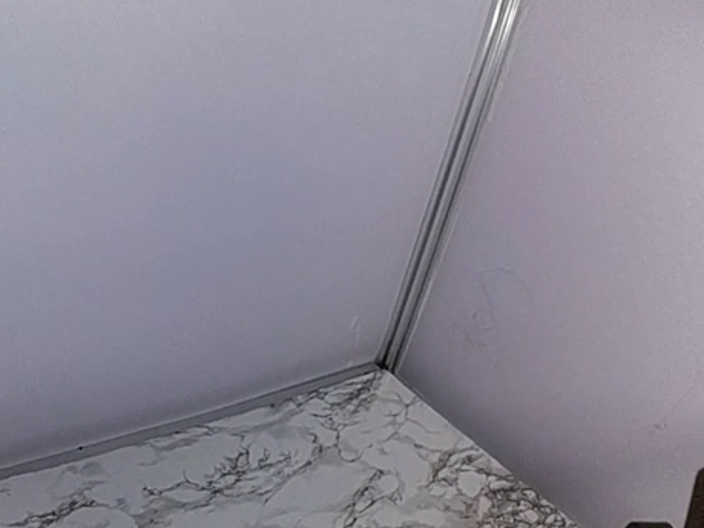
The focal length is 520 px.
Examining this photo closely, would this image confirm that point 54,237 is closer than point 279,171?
Yes

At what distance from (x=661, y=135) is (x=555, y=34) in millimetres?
212

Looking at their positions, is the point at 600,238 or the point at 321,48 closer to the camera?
the point at 321,48

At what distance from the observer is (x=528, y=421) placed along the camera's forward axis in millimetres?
736

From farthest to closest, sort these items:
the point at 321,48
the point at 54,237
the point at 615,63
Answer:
the point at 615,63 > the point at 321,48 > the point at 54,237

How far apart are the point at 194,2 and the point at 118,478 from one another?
513mm

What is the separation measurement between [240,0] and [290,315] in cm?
42.0

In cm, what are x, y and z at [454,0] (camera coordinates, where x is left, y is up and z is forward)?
(-13.9, 36.6, 64.8)

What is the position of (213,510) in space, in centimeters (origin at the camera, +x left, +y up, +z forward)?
(15.6, -27.2, 52.0)

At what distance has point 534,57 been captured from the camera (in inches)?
26.99

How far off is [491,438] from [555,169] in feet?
1.418

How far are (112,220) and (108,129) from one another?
9.4 cm

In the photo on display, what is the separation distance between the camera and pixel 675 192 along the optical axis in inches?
22.03

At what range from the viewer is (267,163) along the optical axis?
1.916ft

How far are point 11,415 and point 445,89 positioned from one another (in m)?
0.707

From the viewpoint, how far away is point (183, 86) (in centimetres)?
47.5

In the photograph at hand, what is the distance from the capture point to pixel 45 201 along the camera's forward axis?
0.428m

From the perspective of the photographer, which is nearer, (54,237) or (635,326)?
(54,237)

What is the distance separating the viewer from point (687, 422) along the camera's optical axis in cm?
55.3

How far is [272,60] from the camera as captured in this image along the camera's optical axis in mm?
525

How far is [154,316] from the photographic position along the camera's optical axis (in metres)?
0.567

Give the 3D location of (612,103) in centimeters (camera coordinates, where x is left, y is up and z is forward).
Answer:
(-34.2, 21.9, 60.9)

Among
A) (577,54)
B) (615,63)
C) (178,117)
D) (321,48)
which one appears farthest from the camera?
(577,54)
